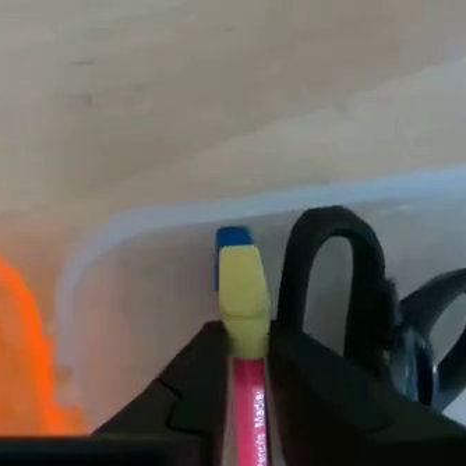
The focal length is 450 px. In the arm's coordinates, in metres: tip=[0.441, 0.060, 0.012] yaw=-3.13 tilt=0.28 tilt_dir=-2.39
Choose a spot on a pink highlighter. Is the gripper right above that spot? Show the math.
Pink highlighter: pixel (243, 290)
Spot straight below the gripper: (243, 334)
Error right in the picture ≈ -0.004 m
Error up in the picture ≈ 0.014 m
Picture right, in the arm's axes = (cos(yaw), sin(yaw)) = (cos(-3.13), sin(-3.13)) = (-1.000, -0.012)
Picture up, in the arm's axes = (-sin(yaw), cos(yaw)) = (0.012, -1.000)
Move = error right * picture right + error up * picture up = -0.004 * (-1.000, -0.012) + 0.014 * (0.012, -1.000) = (0.004, -0.014) m
New position = tip + move = (0.441, 0.060) + (0.004, -0.014) = (0.445, 0.046) m
Length of the move = sqrt(0.004^2 + (-0.014)^2) = 0.015 m
Lined up (within 0.02 m)? 0.015 < 0.02, so yes
